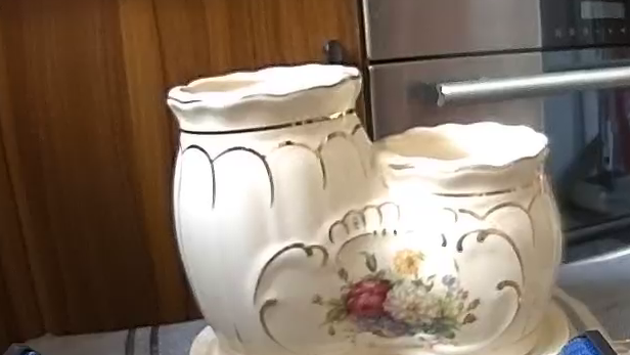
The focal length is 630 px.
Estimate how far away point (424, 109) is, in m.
0.604
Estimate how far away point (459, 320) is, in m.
0.254
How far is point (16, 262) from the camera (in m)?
0.528
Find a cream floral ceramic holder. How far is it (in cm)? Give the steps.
Pixel: (338, 259)
Opposite edges: (179, 247), (555, 210)
Apparent size = sqrt((555 - 179)**2 + (247 - 210)**2) = 378 px
Actual size ~ 16.2 cm
Distance = focal length * actual size / apparent size = 630 * 16.2 / 378 = 27.0 cm
